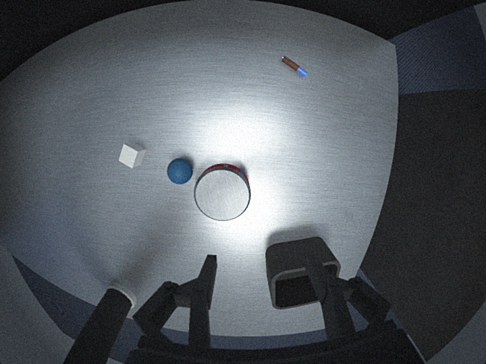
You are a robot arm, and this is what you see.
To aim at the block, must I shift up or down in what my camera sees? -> up
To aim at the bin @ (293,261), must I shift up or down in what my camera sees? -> down
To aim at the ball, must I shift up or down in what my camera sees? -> up
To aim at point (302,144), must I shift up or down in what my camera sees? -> up
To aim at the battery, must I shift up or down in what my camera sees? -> up
